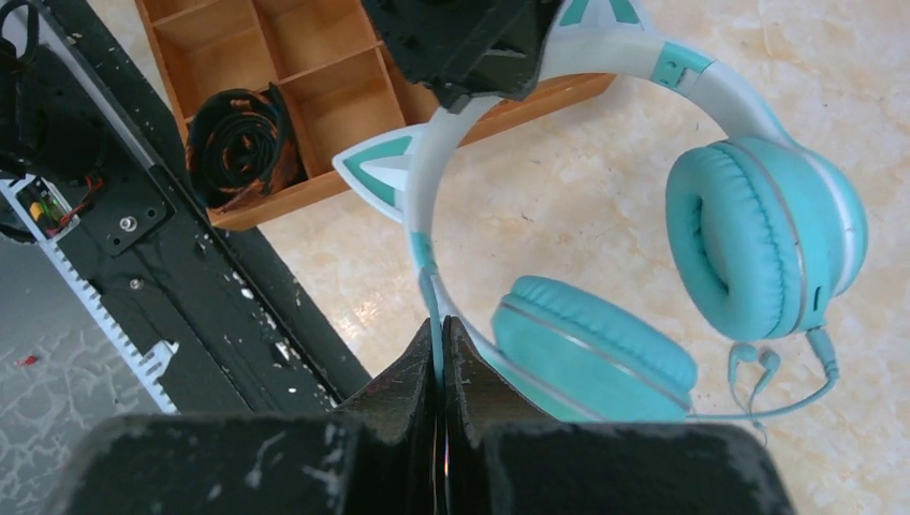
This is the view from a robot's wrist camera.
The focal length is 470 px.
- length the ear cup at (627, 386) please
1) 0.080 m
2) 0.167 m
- 1) 0.080 m
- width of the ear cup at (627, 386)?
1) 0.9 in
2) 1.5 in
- 2) 1.5 in
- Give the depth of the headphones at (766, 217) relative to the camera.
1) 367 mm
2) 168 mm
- 2) 168 mm
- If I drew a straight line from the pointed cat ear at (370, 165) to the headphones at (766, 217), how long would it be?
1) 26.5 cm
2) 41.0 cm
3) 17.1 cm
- 3) 17.1 cm
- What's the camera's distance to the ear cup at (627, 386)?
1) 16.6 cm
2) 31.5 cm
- 1) 16.6 cm
